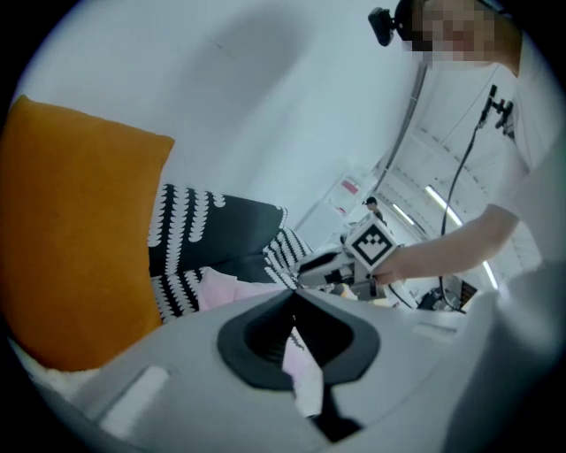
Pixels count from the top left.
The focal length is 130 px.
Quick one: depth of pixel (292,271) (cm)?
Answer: From the viewpoint of this photo, pixel (292,271) is 97.9 cm away.
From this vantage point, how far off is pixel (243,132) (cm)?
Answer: Pixel (243,132) appears at a camera distance of 40.4 cm.
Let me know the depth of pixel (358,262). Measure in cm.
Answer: Pixel (358,262) appears at a camera distance of 20.7 cm.
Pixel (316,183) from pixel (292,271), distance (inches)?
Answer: Between pixel (316,183) and pixel (292,271), the distance is 29.1 in.
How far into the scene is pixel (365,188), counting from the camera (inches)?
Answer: Looking through the camera, pixel (365,188) is about 49.6 in away.
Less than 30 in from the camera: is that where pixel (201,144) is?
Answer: yes
